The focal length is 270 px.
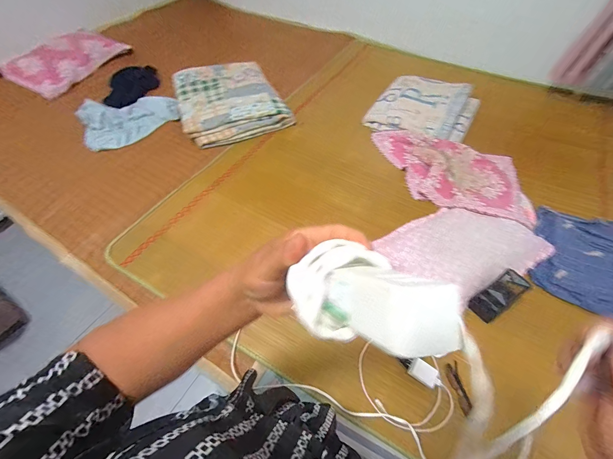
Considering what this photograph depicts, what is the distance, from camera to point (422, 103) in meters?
1.296

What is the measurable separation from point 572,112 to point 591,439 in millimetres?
1683

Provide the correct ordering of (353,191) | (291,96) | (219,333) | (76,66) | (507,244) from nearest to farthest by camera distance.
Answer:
(219,333) → (507,244) → (353,191) → (291,96) → (76,66)

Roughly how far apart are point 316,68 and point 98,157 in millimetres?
1314

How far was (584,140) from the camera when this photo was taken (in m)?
1.218

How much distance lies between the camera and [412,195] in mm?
1054

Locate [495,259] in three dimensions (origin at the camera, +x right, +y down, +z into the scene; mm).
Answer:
(554, 89, 804)

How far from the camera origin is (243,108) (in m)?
1.215

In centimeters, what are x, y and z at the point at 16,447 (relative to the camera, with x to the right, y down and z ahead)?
(-19.1, 14.3, 18.0)

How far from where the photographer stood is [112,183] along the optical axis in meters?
1.137

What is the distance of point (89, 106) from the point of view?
1319mm

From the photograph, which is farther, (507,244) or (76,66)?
(76,66)

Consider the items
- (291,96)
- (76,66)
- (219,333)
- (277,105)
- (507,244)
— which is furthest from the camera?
(76,66)

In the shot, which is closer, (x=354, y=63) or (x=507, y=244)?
(x=507, y=244)

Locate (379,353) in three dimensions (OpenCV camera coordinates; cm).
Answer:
(19.1, 32.5, 71.5)

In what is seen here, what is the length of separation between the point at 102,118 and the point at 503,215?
167.6cm

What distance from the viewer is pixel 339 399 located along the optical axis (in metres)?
0.677

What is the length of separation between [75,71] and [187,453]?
2084mm

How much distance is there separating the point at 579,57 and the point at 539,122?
12.06 inches

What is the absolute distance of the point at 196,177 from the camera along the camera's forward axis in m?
1.066

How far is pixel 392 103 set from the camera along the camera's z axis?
1.312 metres

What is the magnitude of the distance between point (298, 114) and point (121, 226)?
886 millimetres
